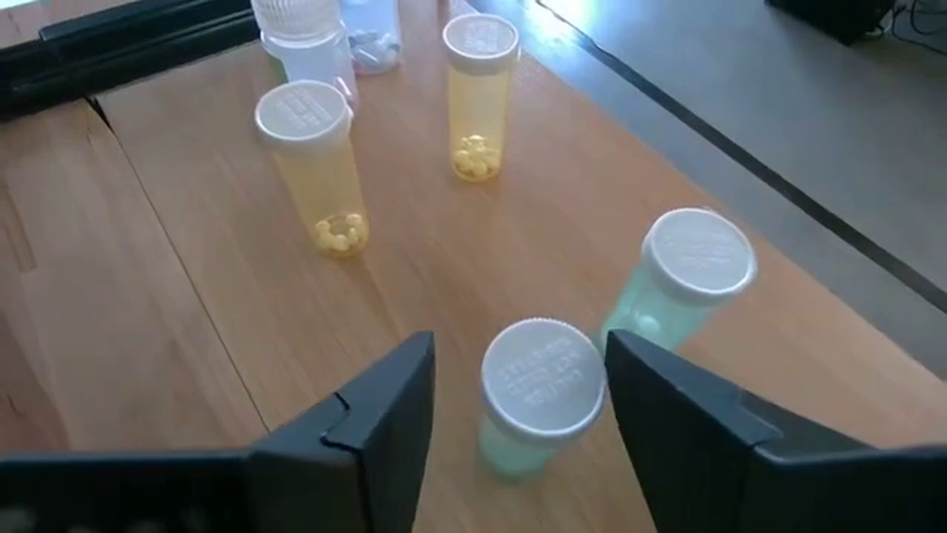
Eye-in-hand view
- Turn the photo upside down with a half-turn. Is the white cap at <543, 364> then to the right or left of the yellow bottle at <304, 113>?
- left
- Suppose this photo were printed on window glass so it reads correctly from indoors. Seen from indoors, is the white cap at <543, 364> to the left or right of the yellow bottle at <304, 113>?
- right
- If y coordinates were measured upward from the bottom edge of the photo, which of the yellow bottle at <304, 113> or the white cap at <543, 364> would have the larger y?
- the yellow bottle
